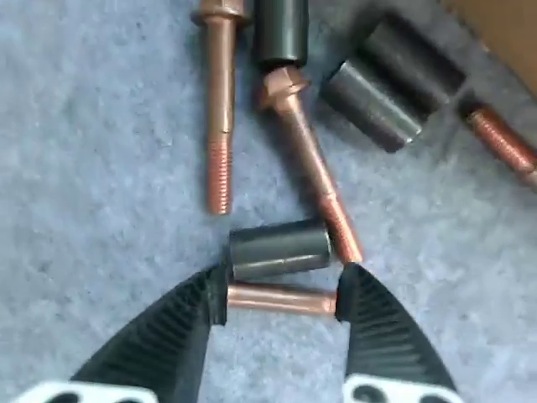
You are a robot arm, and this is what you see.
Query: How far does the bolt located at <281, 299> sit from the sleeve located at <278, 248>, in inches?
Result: 0.8in
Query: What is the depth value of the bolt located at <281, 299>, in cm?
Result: 13.8cm
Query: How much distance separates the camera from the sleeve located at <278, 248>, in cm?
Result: 13.1cm
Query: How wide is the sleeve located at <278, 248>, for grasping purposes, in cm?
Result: 1.7cm
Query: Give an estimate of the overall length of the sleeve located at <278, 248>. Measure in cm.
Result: 3.5cm
